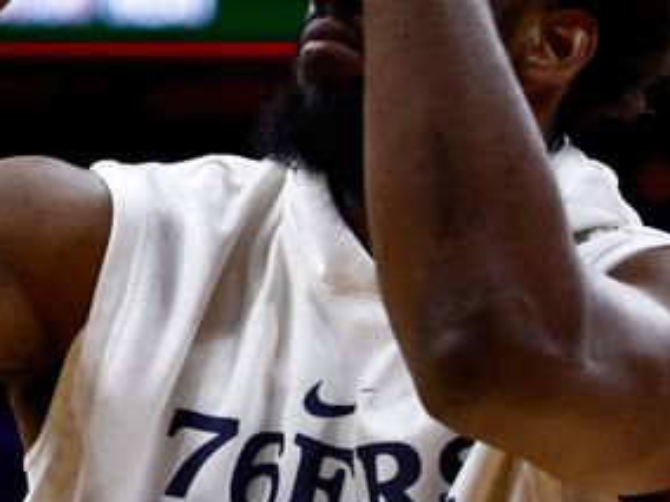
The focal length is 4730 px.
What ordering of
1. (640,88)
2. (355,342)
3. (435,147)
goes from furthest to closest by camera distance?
(640,88), (355,342), (435,147)

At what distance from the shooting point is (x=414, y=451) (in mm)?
4145

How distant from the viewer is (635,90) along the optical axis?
17.0 feet

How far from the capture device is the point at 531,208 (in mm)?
3621

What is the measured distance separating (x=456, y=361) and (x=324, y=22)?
939 mm

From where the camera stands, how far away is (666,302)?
13.2 feet

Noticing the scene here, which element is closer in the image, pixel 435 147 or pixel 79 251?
pixel 435 147

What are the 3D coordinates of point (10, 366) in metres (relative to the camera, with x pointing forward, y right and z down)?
(4.34, -0.30, 0.11)

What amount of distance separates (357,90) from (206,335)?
28cm

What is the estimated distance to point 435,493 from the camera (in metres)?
4.10

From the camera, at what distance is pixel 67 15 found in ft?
46.6

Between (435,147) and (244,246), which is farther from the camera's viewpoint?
(244,246)

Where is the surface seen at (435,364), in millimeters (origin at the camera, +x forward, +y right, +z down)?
(3570, 75, 85)

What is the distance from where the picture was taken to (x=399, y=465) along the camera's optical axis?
4137mm

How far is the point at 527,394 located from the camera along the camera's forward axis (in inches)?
141

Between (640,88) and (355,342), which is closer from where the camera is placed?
(355,342)

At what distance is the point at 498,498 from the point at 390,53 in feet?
1.67

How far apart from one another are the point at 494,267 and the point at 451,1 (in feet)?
0.82

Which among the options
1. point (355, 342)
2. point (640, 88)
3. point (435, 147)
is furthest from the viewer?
point (640, 88)

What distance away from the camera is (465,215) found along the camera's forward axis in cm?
360

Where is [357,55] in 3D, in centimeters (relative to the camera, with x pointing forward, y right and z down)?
(440, 2, -18)

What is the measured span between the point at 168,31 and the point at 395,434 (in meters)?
10.0

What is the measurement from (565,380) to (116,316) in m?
0.79
